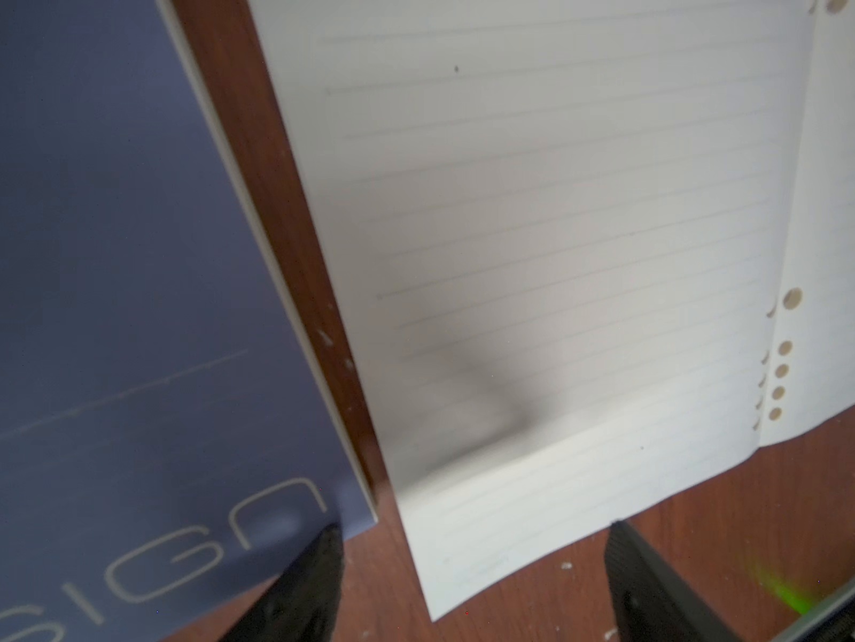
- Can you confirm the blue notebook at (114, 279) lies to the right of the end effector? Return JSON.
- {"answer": false}
